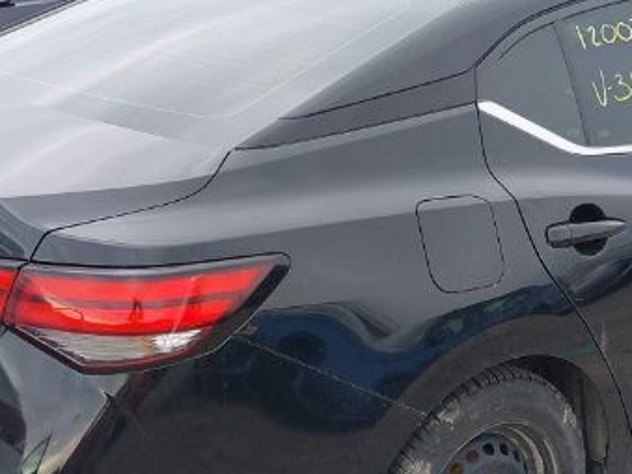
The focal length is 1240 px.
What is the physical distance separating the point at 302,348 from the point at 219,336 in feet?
0.60

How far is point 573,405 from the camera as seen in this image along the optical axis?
308 centimetres

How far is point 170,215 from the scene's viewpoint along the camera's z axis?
2381 mm

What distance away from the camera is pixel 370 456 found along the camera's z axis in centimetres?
257

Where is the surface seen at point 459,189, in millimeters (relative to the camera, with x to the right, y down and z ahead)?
(316, -104, 2720)

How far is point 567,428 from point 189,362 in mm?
1111

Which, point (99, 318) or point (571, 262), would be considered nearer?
point (99, 318)

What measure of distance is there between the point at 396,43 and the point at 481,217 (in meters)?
0.45

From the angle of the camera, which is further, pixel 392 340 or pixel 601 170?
pixel 601 170

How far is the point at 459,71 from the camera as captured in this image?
2840 mm

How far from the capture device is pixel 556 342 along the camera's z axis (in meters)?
2.85

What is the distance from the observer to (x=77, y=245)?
231 cm

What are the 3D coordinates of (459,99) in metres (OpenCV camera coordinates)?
(0.33, -0.31, 2.82)

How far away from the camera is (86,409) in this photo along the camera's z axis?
2279mm

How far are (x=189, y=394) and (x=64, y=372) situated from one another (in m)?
0.23

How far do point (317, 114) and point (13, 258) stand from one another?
0.71 metres

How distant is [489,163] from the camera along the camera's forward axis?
2799 millimetres

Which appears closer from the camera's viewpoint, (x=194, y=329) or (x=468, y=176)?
(x=194, y=329)

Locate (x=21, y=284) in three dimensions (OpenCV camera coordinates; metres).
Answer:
(-0.54, 0.09, 2.31)

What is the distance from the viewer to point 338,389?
2.48 m

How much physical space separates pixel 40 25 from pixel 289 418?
5.55 feet
